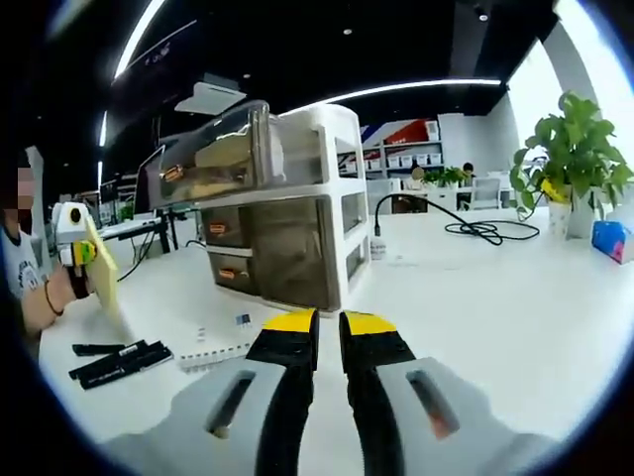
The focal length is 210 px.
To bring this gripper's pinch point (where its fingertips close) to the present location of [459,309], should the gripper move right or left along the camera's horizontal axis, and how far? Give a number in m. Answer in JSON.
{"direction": "right", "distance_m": 0.140}

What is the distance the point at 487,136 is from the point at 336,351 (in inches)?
204.38

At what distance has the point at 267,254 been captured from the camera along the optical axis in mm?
244

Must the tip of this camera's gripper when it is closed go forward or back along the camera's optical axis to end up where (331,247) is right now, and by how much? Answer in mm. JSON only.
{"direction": "forward", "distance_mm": 83}

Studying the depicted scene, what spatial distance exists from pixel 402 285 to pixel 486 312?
0.429ft

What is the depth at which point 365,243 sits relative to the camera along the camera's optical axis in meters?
0.349

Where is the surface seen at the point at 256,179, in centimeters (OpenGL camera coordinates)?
(-4.3, 2.6, -12.2)

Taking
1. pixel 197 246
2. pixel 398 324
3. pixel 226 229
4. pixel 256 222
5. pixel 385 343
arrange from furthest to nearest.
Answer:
pixel 197 246 → pixel 226 229 → pixel 256 222 → pixel 398 324 → pixel 385 343

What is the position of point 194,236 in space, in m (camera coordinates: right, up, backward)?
(-1.355, -0.152, -1.860)

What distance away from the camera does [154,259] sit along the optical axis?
50.0cm

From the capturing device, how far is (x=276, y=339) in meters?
0.072

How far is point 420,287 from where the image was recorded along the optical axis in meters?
0.260

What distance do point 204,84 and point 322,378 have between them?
10.562 ft

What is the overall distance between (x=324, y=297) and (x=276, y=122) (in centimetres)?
18.0

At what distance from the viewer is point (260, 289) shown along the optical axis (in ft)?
0.858

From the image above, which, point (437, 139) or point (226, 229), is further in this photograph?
point (437, 139)

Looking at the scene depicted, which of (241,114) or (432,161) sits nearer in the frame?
(241,114)

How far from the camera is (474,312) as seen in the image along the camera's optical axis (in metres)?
0.174

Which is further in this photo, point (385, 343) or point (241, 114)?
point (241, 114)

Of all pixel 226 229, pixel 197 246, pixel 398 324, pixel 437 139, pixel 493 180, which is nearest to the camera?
pixel 398 324

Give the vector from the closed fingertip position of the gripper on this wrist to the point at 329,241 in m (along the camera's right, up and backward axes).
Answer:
(-0.008, 0.036, -0.082)

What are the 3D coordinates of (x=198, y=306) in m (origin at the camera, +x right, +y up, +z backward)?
(-0.184, -0.123, -0.245)

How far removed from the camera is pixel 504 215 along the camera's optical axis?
1.922 ft

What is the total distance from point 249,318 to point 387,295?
17.4 cm

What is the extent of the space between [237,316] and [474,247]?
0.447m

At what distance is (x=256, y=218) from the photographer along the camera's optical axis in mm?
241

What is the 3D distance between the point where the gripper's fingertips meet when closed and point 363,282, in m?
0.183
